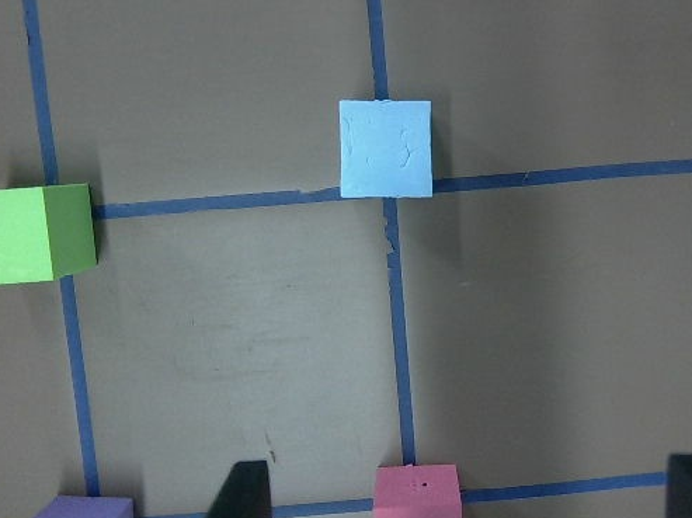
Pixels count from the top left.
Aligning the claw with the pink block located at (417,508) in the gripper's own frame takes 1.2 cm to the left and 15.5 cm down.
Moving straight along its axis, the tool tip reaches the level of the pink block located at (417,508) after 26.1 cm.
